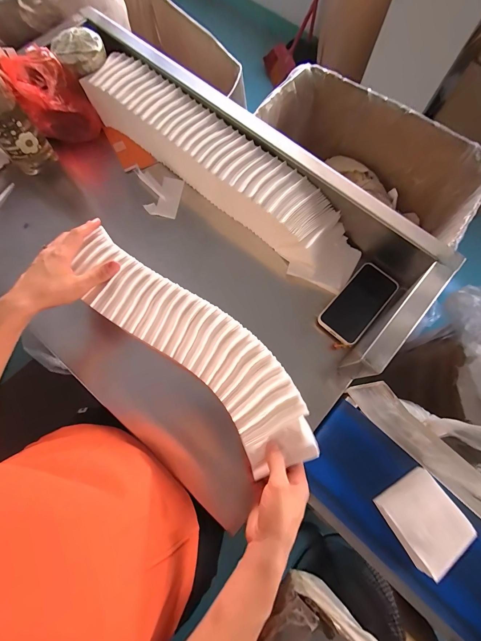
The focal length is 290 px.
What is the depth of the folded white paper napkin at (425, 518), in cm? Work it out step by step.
Endpoints: (396, 482), (456, 562)
Real span ≈ 14.1 cm
Span in pixels = √((456 − 396)² + (562 − 482)²) = 100 px
Distance from the camera = focal length × real span ÷ span in pixels = 290 × 14.1 ÷ 100 = 40.9 cm
